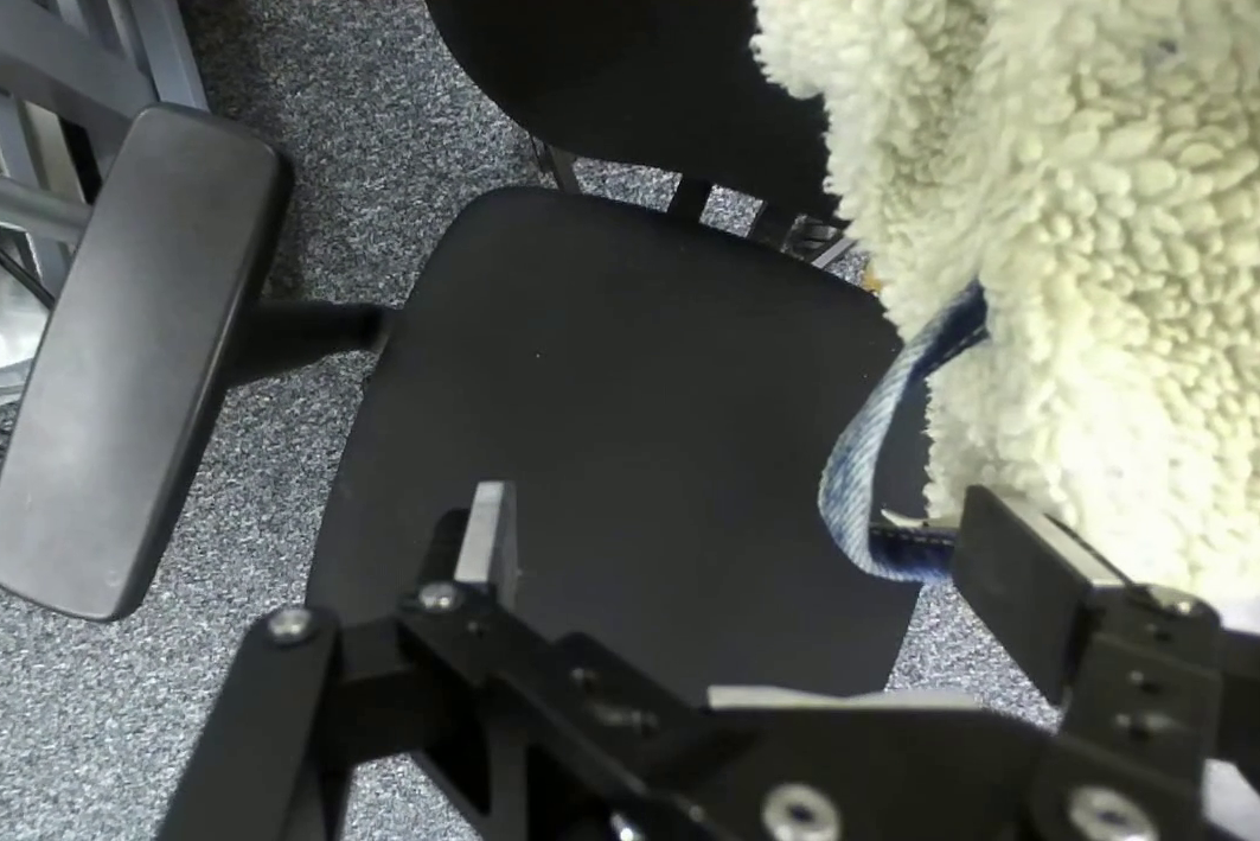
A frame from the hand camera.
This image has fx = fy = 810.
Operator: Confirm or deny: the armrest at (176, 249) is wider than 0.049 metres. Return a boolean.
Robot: true
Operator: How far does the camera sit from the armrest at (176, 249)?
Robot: The armrest at (176, 249) is at a depth of 366 millimetres.
